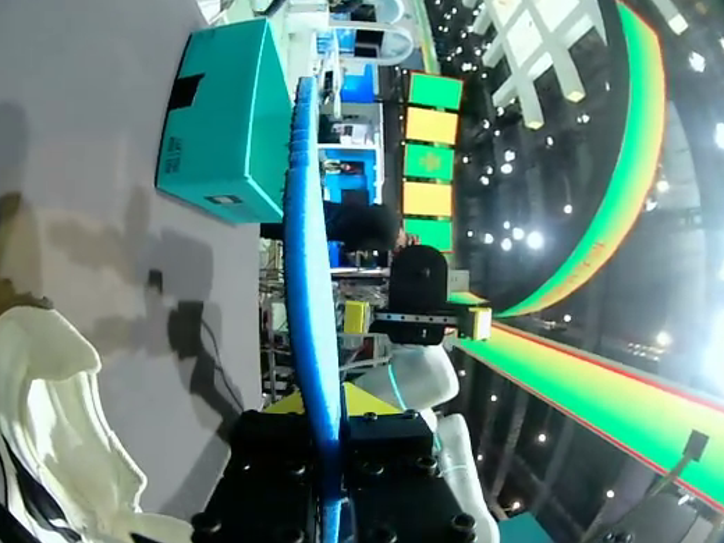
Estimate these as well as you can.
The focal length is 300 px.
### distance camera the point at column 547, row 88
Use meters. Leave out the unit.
4.071

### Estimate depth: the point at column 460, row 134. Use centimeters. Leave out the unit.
688.1

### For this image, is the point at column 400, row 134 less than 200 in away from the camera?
no

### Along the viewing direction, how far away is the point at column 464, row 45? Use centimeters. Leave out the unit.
573.5

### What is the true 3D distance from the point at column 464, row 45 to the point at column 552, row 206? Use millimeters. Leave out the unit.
4973

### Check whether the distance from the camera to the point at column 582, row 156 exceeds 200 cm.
yes

